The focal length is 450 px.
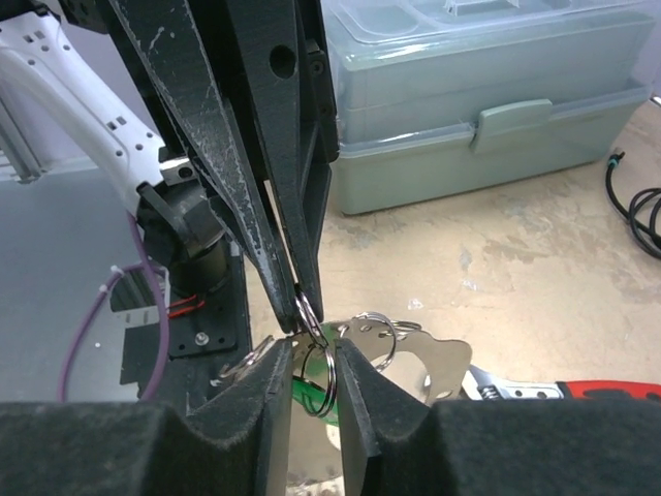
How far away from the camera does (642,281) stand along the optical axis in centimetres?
50.7

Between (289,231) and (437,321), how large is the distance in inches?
14.54

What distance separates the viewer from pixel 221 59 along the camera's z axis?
142mm

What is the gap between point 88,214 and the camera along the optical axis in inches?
23.48

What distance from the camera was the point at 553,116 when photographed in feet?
1.766

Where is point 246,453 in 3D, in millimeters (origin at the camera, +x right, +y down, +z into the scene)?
(-9, 22, 48)

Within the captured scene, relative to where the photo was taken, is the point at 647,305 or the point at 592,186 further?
the point at 592,186

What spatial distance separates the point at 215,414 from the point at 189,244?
0.343 m

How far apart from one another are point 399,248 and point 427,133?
138mm

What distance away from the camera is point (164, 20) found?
127 millimetres

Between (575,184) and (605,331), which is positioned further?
(575,184)

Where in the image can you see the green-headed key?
(312, 380)

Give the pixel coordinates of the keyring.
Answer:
[373, 327]

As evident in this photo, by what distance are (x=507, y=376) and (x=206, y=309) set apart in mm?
313

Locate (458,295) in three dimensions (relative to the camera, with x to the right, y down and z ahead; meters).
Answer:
(0.141, 0.052, 0.500)

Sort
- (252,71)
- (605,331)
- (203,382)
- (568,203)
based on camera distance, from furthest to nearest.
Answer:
(568,203)
(605,331)
(203,382)
(252,71)

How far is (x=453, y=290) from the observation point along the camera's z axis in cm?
50.5

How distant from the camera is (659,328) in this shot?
0.465m

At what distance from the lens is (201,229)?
409mm
